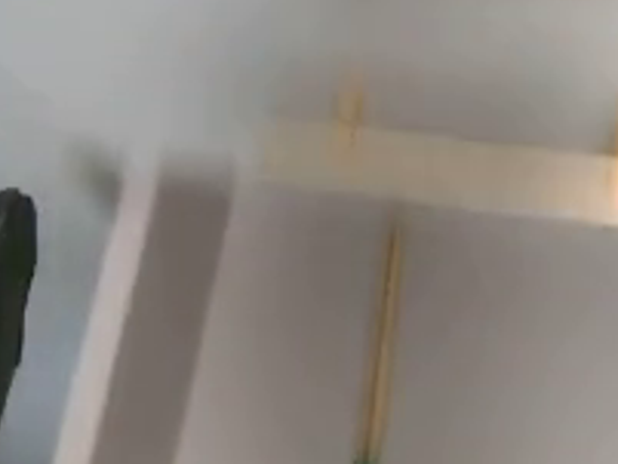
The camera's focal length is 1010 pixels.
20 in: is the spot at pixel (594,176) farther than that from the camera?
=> no
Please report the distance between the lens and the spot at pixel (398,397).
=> about 23.6 in
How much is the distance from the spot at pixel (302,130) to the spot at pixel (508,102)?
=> about 3.0 in
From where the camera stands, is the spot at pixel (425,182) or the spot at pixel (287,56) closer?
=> the spot at pixel (287,56)
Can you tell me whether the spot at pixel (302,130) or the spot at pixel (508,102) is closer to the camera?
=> the spot at pixel (508,102)
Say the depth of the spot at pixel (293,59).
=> about 11.3 in
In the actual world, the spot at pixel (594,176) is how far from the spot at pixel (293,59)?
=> about 4.2 in
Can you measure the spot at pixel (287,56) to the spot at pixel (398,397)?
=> about 13.9 in
